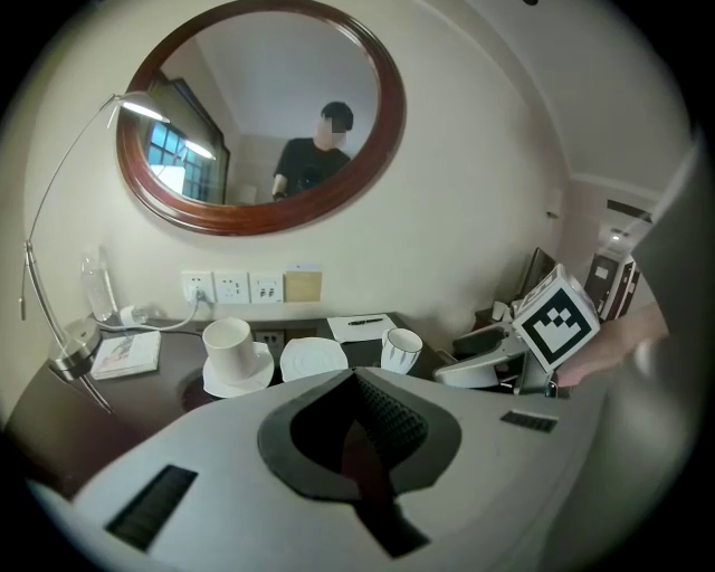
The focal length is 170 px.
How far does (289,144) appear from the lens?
315 mm

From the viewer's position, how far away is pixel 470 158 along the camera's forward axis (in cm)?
50.4

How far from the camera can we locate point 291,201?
360 mm

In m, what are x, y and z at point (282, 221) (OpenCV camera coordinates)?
(-0.169, -0.143, 0.367)

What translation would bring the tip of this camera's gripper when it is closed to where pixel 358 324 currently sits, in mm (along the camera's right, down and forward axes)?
(5, 75, 392)

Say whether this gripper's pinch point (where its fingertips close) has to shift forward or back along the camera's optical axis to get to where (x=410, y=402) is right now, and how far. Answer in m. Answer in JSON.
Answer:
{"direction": "back", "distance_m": 0.047}

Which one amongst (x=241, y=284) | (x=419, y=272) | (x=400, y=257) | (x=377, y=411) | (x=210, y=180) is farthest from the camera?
(x=419, y=272)

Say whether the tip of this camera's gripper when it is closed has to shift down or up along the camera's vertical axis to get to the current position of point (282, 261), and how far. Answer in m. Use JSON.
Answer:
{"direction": "up", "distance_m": 0.107}

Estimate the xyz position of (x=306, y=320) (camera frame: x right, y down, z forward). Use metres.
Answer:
(-0.145, 0.116, 0.498)

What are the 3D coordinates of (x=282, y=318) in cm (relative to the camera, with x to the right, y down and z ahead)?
(-21.6, 11.0, 47.7)

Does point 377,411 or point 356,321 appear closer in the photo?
point 377,411

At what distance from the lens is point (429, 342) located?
0.819 meters

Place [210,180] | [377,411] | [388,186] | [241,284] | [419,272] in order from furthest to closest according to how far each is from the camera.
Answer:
1. [419,272]
2. [388,186]
3. [241,284]
4. [210,180]
5. [377,411]

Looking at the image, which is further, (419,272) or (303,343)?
(419,272)

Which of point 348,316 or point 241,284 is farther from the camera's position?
point 348,316

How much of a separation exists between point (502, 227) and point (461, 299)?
1.586ft

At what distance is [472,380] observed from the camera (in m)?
0.148

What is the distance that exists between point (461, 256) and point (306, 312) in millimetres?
686

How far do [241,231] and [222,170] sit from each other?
0.503ft

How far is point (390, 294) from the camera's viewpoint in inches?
23.42

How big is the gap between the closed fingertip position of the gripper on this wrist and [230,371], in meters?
0.269

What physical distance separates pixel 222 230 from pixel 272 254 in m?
0.132

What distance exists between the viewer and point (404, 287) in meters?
0.610

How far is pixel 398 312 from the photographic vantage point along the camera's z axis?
64.3 cm

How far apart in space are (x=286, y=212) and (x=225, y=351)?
313 mm

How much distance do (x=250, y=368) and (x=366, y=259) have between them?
410 mm

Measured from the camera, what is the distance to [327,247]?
456 millimetres
